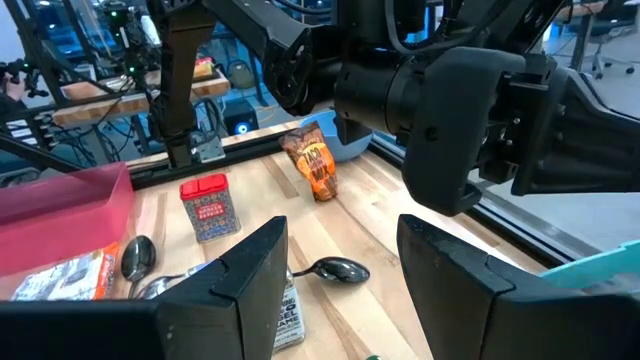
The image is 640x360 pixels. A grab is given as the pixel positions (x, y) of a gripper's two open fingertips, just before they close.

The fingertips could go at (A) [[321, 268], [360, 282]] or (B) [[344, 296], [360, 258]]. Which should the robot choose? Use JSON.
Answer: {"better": "B", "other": "finger_hits_object"}

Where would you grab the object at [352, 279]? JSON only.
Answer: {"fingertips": [[312, 296], [356, 252]]}

